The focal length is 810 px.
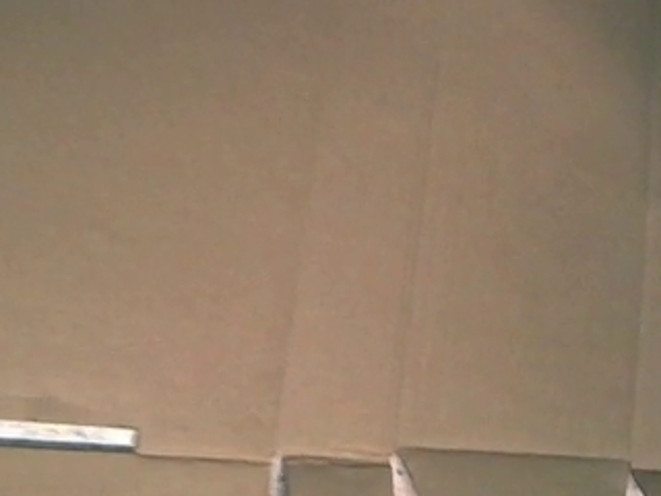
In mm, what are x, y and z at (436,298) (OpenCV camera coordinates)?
(41, 20, 317)

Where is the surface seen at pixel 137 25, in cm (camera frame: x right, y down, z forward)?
(-5.9, -6.7, 24.0)

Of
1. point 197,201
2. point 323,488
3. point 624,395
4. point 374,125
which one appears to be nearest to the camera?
point 197,201

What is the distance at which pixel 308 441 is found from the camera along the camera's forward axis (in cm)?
27.6

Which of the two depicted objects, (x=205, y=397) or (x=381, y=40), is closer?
(x=205, y=397)

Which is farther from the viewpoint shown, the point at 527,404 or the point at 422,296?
the point at 527,404

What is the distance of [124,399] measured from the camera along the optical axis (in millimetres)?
235

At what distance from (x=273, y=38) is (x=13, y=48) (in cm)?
8.9

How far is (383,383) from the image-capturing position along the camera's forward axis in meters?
0.298

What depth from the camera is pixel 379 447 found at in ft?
0.971

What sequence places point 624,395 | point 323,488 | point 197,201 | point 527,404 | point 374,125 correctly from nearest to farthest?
point 197,201, point 323,488, point 374,125, point 527,404, point 624,395

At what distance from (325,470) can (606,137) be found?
0.220 metres

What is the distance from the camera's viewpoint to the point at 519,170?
35.1cm

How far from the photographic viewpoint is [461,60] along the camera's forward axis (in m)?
0.330

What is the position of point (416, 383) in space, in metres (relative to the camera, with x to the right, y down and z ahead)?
(0.032, 0.051, 0.308)

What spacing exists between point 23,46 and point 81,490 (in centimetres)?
12.5

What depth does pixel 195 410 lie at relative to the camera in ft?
0.819

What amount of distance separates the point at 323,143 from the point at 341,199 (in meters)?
0.021

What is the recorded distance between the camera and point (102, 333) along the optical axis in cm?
23.1

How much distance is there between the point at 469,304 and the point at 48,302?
172 millimetres

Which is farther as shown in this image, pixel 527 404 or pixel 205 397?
pixel 527 404

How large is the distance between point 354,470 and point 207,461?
5.9 cm

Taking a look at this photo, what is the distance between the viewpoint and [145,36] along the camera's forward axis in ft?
0.795
